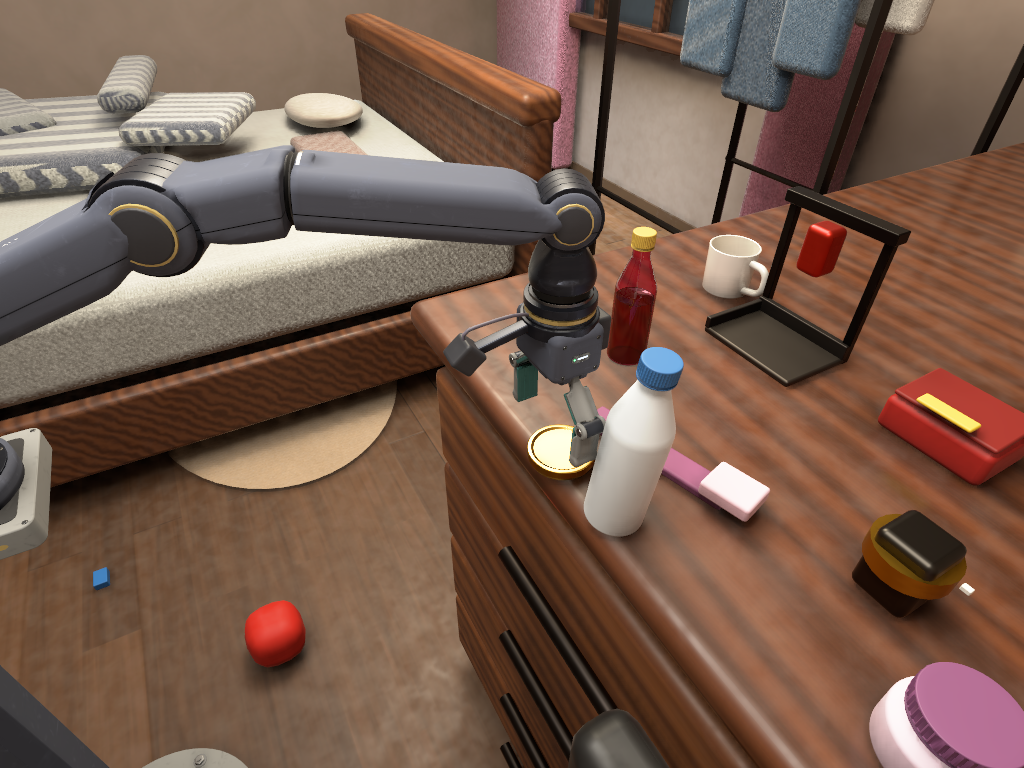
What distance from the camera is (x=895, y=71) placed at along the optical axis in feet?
7.053

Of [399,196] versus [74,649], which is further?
[74,649]

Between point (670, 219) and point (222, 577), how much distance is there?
2799 mm

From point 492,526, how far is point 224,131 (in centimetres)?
190.7

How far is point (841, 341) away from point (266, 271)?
4.967 feet

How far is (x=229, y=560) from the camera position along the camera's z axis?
1.687 m

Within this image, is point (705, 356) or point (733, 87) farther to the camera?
point (733, 87)

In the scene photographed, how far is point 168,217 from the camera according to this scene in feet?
1.330

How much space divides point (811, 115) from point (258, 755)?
2.675 metres

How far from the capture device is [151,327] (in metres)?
1.668

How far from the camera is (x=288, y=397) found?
1.940m

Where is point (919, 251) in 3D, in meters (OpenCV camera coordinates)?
(0.726, -0.236, 1.075)

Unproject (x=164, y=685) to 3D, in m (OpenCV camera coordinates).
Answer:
(-0.817, 0.708, 1.418)

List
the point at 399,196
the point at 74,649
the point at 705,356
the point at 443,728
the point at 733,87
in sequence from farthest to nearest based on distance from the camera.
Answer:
the point at 733,87
the point at 74,649
the point at 443,728
the point at 705,356
the point at 399,196

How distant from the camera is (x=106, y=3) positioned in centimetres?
325.5

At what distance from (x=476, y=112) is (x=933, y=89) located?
1.568 meters

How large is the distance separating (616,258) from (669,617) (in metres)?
0.669

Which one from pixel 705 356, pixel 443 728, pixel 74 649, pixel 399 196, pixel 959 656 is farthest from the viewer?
pixel 74 649

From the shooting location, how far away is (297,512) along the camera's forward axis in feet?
5.972

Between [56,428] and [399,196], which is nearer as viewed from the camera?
[399,196]

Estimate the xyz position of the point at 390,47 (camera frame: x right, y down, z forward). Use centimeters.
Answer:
(-51.7, -143.3, 256.9)

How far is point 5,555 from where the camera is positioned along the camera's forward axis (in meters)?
0.564

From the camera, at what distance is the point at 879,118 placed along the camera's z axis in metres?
2.245
